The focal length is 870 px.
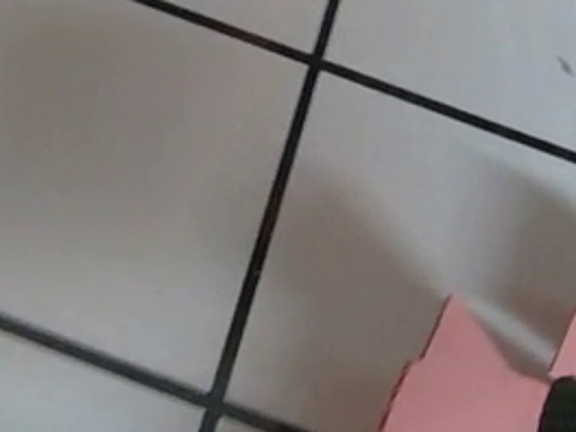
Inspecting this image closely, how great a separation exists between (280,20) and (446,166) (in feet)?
0.205

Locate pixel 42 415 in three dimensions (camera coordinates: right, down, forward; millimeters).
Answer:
(-56, 45, 197)

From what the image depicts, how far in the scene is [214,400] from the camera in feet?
0.687

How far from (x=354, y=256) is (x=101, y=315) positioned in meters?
0.067

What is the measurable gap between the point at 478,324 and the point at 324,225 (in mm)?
46

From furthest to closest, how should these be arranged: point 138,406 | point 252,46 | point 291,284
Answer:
1. point 252,46
2. point 291,284
3. point 138,406

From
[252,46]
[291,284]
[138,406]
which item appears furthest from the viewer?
[252,46]

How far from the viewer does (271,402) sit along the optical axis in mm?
213

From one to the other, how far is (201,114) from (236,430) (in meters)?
0.082

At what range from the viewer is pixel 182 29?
0.793 ft

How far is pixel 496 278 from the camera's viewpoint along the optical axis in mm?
240

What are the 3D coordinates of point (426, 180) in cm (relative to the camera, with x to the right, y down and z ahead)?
(3.7, -1.0, 24.5)

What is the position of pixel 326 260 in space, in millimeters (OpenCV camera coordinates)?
(9, 11, 229)

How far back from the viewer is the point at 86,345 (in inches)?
8.08

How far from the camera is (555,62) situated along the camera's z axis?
0.890 feet

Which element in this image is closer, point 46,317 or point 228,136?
point 46,317

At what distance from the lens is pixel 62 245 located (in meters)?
0.212

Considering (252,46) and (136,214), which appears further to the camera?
(252,46)

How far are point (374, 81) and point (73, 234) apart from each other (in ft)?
0.320

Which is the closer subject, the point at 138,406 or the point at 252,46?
the point at 138,406

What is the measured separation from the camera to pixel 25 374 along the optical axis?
0.653 feet

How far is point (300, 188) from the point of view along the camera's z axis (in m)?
0.234

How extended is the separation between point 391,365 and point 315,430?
0.026 meters
